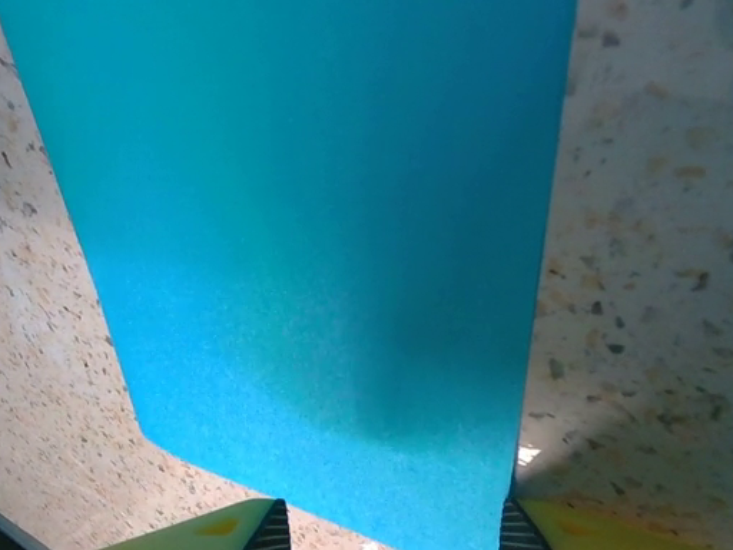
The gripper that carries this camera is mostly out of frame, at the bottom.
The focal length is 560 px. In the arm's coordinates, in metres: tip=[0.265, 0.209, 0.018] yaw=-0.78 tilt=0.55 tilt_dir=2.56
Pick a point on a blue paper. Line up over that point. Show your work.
Blue paper: pixel (301, 155)
Going straight down, the gripper lands at: (429, 477)
Gap right in the picture ≈ -0.022 m
Gap up in the picture ≈ 0.056 m
Picture right, in the arm's axes = (cos(yaw), sin(yaw)) = (cos(-0.78), sin(-0.78)) = (0.711, -0.703)
Picture up, in the arm's axes = (-sin(yaw), cos(yaw)) = (0.703, 0.711)
Move = gap right * picture right + gap up * picture up = -0.022 * (0.711, -0.703) + 0.056 * (0.703, 0.711) = (0.024, 0.055) m
Target = tip + move = (0.265, 0.209) + (0.024, 0.055) = (0.289, 0.264) m
Length of the move = sqrt(0.024^2 + 0.055^2) = 0.060 m
Lined up to begin with (within 0.02 m)? 0.060 >= 0.02, so no
